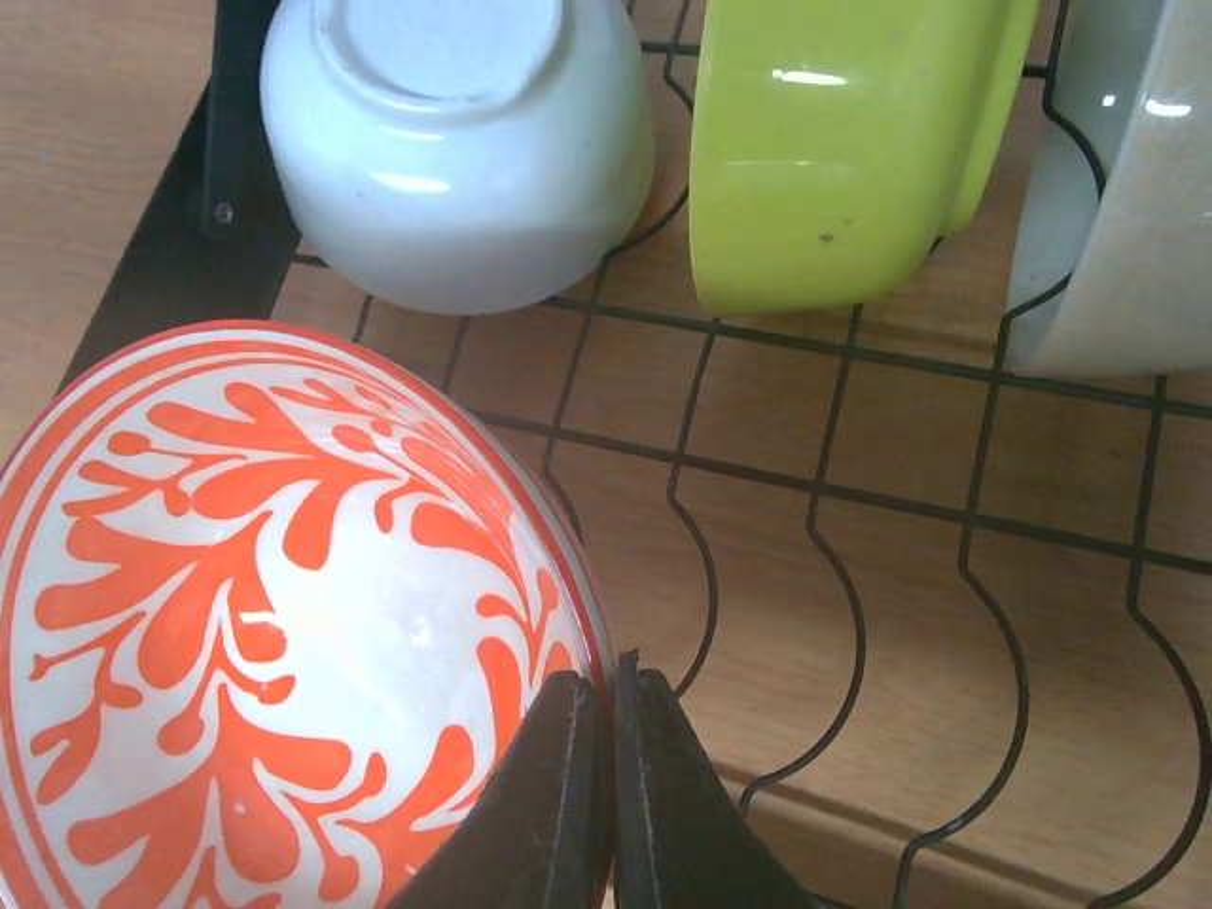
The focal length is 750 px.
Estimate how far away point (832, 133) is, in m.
0.128
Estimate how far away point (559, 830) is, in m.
0.060
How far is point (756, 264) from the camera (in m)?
0.151
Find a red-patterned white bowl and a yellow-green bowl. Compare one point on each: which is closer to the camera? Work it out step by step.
Red-patterned white bowl: pixel (292, 597), depth ≈ 14.8 cm
Yellow-green bowl: pixel (853, 118), depth ≈ 12.6 cm
Comparison: 12.6 < 14.8
Answer: yellow-green bowl
